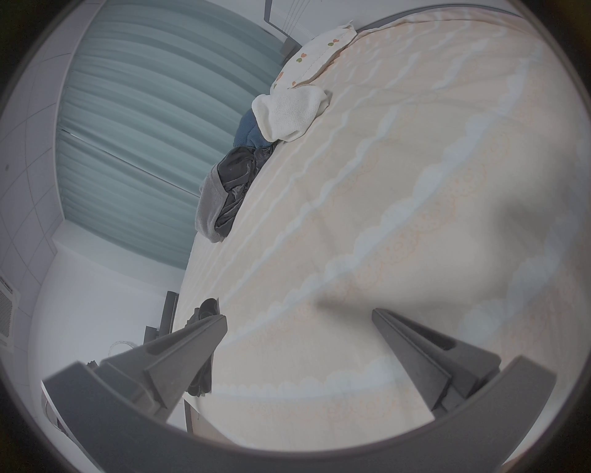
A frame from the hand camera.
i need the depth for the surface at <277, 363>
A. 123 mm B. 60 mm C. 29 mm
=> A
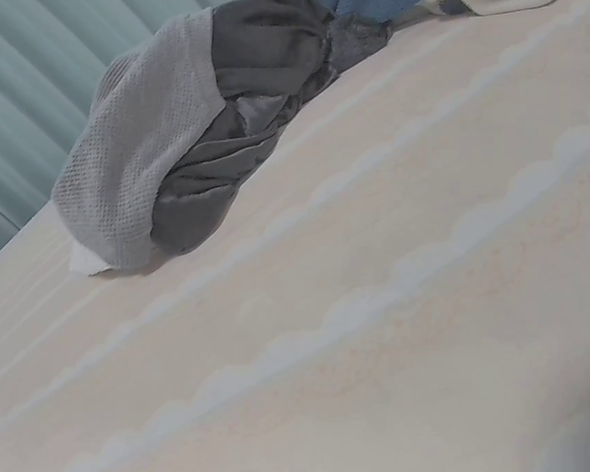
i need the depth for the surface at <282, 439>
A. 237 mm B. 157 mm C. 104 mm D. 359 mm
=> C
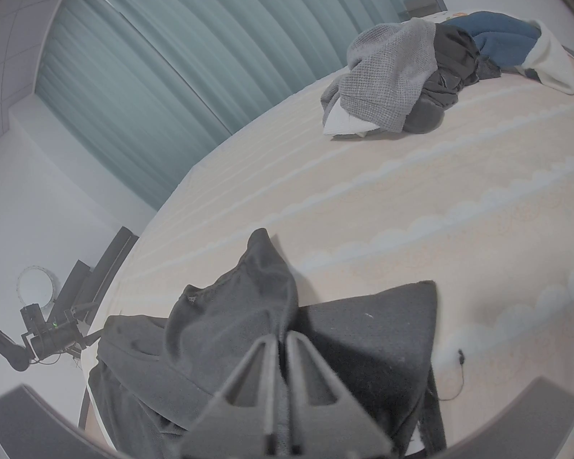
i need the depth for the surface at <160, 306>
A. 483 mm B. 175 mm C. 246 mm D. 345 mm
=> C
